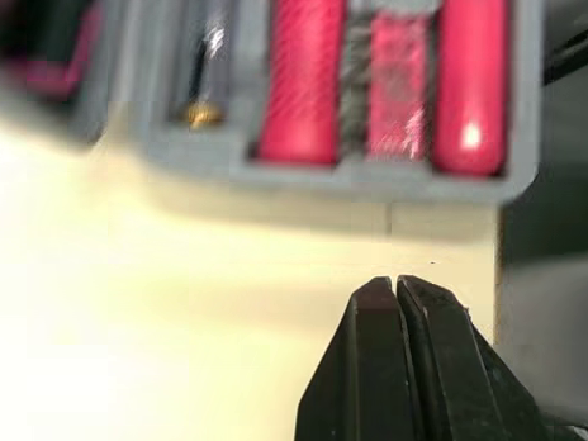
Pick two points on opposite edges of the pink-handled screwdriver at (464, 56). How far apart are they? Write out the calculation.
Real span ≈ 2.2 cm
Edges: (440, 56), (507, 58)
Span in pixels = sqrt((507 - 440)^2 + (58 - 56)^2) = 67 px
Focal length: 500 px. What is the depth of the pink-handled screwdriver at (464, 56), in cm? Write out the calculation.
Depth = focal length * real span / span in pixels = 500 * 2.2 / 67 = 16.4 cm
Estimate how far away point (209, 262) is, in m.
0.153
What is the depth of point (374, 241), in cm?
15.7
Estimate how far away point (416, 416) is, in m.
0.062
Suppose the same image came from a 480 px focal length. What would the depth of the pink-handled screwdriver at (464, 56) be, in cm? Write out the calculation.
Depth = focal length * real span / span in pixels = 480 * 2.2 / 67 = 15.8 cm
